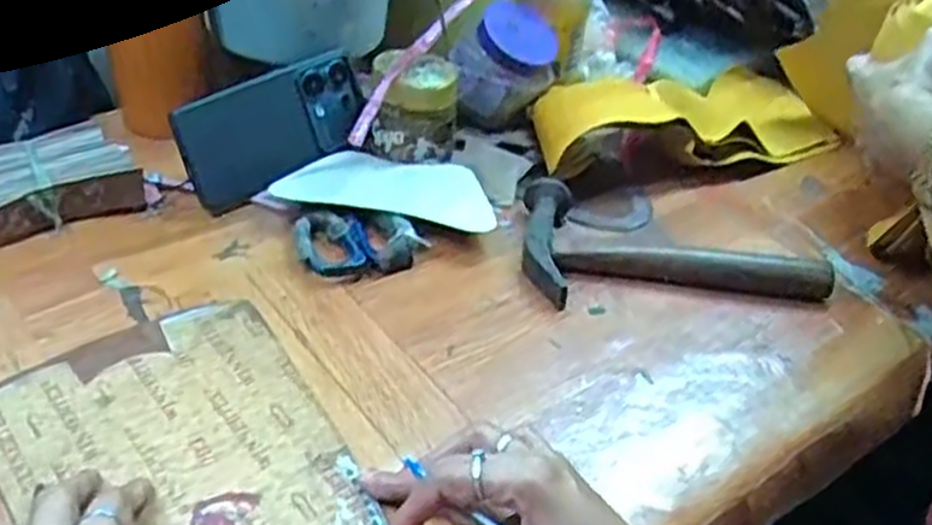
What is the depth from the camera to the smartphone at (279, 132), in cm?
65.4
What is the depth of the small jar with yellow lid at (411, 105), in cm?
68.6
